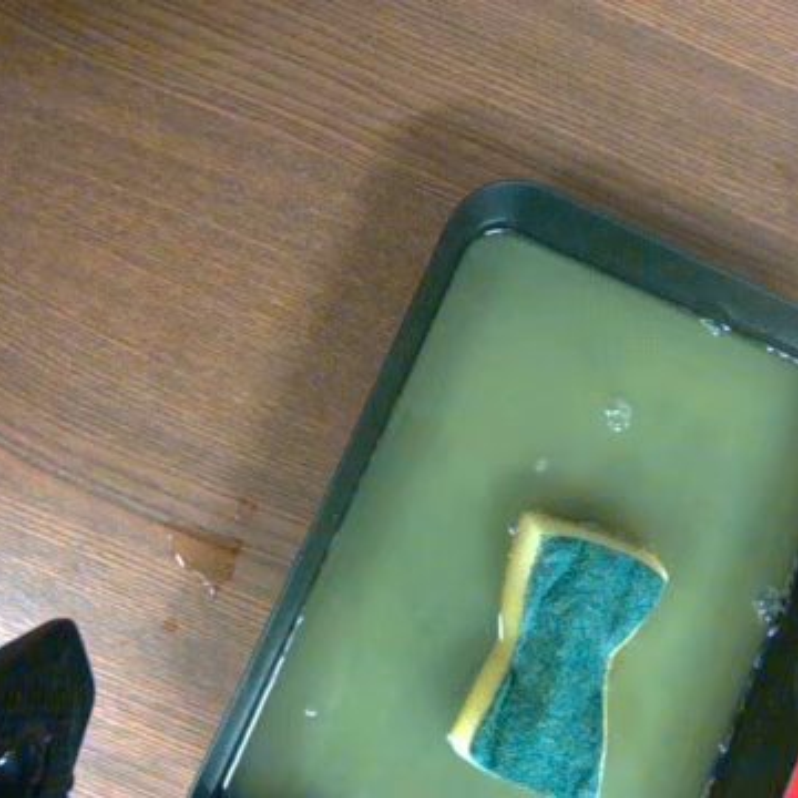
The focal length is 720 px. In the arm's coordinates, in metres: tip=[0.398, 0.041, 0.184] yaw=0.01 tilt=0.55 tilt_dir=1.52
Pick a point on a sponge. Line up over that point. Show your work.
Sponge: at (584, 588)
Spot straight below the gripper: (428, 529)
Offset right in the picture ≈ 0.056 m
Offset up in the picture ≈ -0.019 m
Picture right, in the arm's axes = (cos(yaw), sin(yaw)) = (cos(0.01), sin(0.01)) = (1.000, 0.010)
Picture up, in the arm's axes = (-sin(yaw), cos(yaw)) = (-0.010, 1.000)
Move = offset right · picture right + offset up · picture up = 0.056 · (1.000, 0.010) + (-0.019) · (-0.010, 1.000) = (0.056, -0.018) m
New position = tip + move = (0.398, 0.041) + (0.056, -0.018) = (0.454, 0.023) m
Length of the move = √(0.056² + (-0.018)²) = 0.059 m
Lined up before moving (within 0.02 m)? 0.059 ≥ 0.02, so no
